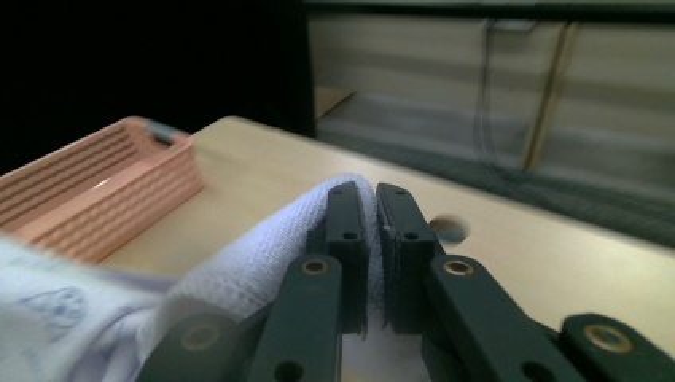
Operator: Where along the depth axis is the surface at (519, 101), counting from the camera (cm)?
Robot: Approx. 133.9 centimetres.
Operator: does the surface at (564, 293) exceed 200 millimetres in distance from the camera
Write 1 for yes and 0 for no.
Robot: 1
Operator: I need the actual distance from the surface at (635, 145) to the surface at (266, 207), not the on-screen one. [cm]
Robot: Approx. 174.0 centimetres.
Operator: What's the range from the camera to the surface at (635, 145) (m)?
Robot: Approx. 1.501 metres.
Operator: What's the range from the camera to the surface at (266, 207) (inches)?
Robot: Approx. 19.9 inches.
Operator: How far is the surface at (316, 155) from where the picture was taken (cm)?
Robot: Approx. 60.2 centimetres.
